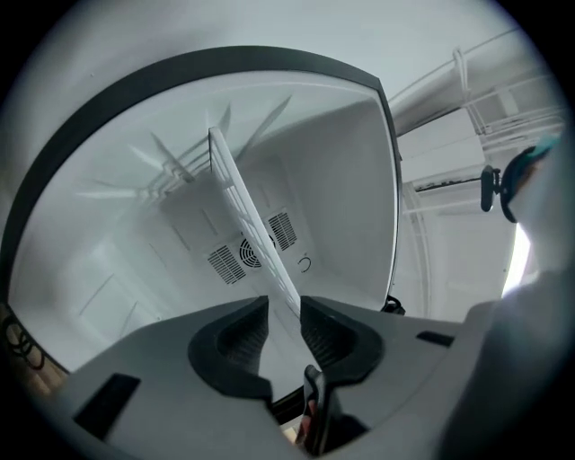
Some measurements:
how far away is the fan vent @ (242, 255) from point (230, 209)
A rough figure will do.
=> 0.10 metres
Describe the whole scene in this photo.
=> A gripper with dark fingertips points into an open white compartment that looks like the inside of a small fridge. A thin white panel stands at a slant between the fingertips, and there are vents on the back wall. White racks and a bright light can be seen outside on the right.
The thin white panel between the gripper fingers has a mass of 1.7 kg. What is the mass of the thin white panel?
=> The thin white panel has a mass of 1.7 kg.
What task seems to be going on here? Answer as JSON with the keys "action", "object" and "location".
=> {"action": "inserting or removing", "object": "thin white panel", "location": "white fridge-like compartment"}
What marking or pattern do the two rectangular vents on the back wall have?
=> Rows of narrow parallel dark slots
